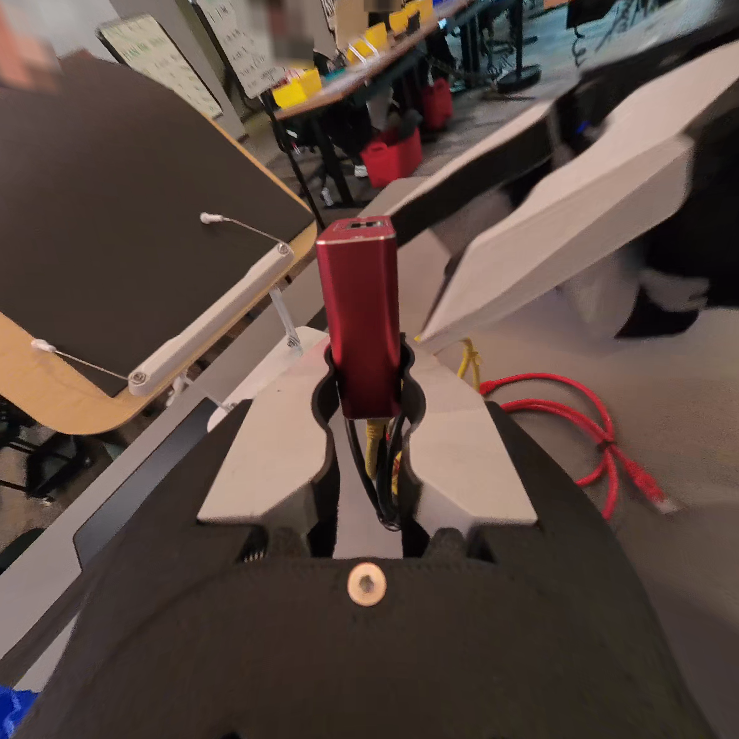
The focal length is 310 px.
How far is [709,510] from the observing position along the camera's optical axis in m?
0.226

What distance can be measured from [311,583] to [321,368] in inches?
2.67

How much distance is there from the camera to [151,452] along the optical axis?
1.599 ft

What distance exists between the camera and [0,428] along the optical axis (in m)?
1.375

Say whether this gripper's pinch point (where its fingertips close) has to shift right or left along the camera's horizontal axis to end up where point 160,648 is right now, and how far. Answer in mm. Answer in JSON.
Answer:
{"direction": "left", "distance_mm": 29}

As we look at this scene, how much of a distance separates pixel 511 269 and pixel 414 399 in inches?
1.84

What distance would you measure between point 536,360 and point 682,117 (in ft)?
1.027

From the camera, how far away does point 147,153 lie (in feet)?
1.109

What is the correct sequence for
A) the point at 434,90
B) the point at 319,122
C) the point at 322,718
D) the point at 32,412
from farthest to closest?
the point at 434,90 → the point at 319,122 → the point at 32,412 → the point at 322,718

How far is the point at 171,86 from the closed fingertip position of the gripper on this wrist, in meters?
1.594

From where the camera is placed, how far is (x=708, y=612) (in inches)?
7.81

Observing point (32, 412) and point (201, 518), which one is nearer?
point (201, 518)

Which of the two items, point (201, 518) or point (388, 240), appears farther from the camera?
point (388, 240)

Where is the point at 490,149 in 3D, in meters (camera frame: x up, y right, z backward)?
(0.091, 0.050, -0.128)

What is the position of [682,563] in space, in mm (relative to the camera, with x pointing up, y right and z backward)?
(-135, 217, -215)

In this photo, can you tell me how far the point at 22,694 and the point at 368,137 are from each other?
3.267m

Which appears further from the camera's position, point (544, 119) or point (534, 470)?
point (544, 119)

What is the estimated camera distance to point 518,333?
1.242 feet

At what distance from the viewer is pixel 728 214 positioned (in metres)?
0.081

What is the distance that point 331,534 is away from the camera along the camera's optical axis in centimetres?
31.0

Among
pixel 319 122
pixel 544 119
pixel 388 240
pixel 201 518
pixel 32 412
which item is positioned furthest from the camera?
pixel 319 122

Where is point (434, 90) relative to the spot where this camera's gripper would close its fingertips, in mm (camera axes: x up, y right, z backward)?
(2447, 575, -2583)

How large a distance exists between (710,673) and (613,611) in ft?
0.836

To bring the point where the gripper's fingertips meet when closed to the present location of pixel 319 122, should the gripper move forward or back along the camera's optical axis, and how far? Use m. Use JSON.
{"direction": "forward", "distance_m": 2.003}

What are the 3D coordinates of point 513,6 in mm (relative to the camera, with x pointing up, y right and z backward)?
(3857, 1531, -3293)

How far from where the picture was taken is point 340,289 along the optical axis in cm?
9.1

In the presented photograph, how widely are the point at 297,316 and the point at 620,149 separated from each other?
544 millimetres
